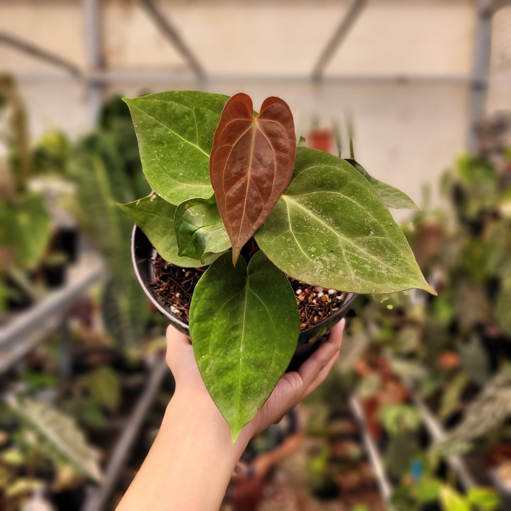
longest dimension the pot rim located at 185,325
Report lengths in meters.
0.127 m
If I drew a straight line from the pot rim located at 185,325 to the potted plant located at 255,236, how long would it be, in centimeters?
7.6 cm
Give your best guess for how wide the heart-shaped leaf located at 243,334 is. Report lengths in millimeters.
57 mm
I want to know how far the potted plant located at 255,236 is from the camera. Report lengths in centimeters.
30.3 cm
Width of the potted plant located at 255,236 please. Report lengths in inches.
5.9 in
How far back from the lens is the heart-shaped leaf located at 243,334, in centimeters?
30.6 cm
